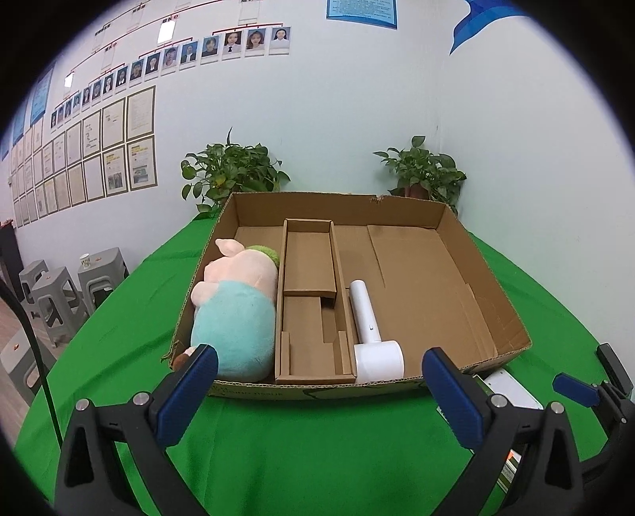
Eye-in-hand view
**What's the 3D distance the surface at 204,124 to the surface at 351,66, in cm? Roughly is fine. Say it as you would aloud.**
Ninety-one centimetres.

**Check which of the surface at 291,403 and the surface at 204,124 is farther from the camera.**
The surface at 204,124.

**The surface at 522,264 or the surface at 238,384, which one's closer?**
The surface at 238,384.

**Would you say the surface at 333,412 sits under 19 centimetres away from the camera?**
No.

